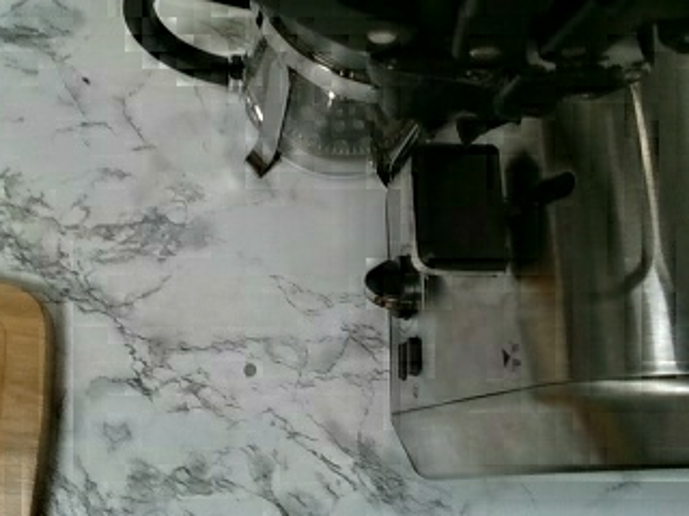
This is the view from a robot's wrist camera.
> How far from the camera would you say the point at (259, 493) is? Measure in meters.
0.305 m
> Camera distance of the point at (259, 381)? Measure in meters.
0.318 m
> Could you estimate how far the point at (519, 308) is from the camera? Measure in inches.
7.5 in
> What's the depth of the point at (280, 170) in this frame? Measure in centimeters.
35.0 cm
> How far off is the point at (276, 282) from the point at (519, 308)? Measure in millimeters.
166 mm
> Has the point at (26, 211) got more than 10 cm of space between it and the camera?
Yes
